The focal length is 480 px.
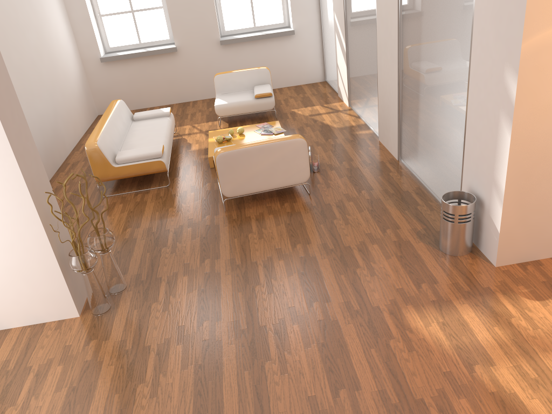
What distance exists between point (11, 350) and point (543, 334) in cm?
357

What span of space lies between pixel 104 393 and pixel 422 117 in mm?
3562

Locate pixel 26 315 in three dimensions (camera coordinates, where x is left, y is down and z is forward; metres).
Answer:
(1.87, 0.81, 3.58)

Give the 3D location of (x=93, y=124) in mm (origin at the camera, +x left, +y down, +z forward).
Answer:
(3172, -1429, 8309)

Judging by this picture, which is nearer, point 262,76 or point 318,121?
point 318,121

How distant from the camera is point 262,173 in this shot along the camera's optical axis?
471 centimetres

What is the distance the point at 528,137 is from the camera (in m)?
3.11

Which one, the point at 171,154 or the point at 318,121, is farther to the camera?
the point at 318,121

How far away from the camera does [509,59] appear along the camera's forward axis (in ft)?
9.72

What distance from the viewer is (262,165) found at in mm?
4664

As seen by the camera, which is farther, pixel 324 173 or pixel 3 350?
pixel 324 173

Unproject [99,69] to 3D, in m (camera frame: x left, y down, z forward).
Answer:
(3.12, -2.44, 8.48)

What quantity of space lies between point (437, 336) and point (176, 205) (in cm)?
309

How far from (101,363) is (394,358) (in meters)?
1.91

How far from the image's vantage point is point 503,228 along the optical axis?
341 centimetres

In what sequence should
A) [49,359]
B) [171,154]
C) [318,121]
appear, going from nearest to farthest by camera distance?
1. [49,359]
2. [171,154]
3. [318,121]

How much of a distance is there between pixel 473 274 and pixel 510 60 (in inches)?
59.6

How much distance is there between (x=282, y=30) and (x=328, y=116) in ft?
7.92

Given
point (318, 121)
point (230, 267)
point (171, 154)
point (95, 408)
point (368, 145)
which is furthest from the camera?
point (318, 121)

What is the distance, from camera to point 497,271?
11.5 ft

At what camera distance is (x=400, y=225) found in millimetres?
4246

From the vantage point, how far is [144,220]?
4917mm

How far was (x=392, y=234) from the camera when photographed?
13.6 ft
